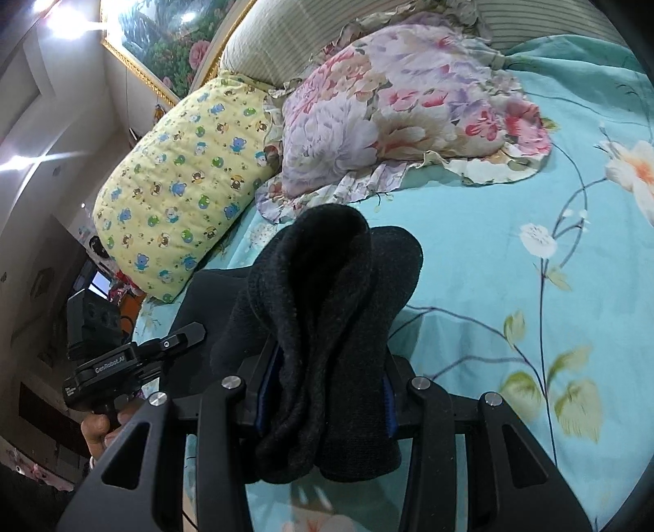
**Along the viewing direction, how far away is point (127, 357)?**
Approximately 14.5 centimetres.

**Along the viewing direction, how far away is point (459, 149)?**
Approximately 22.2 centimetres.

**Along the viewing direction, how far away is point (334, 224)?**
Approximately 9.5 centimetres.

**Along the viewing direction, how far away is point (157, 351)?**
Approximately 17.7 centimetres.

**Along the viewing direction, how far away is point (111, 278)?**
Approximately 217.8 centimetres.

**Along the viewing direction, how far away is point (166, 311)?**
Approximately 45.7 centimetres.

